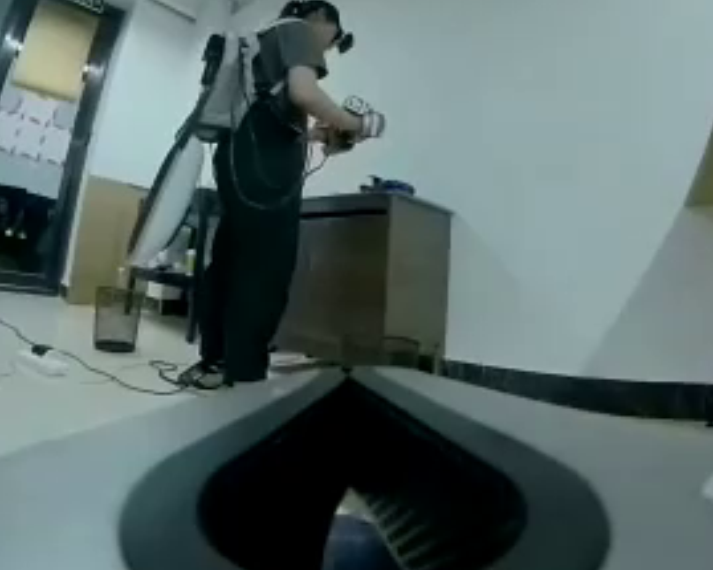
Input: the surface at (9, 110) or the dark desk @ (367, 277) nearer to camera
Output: The dark desk @ (367, 277)
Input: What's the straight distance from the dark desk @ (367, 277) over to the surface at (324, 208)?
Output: 1.1 ft
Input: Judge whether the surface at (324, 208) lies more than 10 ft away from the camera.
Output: Nope
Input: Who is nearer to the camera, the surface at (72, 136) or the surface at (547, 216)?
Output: The surface at (547, 216)
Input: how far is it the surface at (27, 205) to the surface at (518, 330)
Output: 10.8 ft
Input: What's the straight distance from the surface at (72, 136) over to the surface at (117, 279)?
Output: 4.0 ft
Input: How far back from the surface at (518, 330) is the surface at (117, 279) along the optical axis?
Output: 4.0 ft
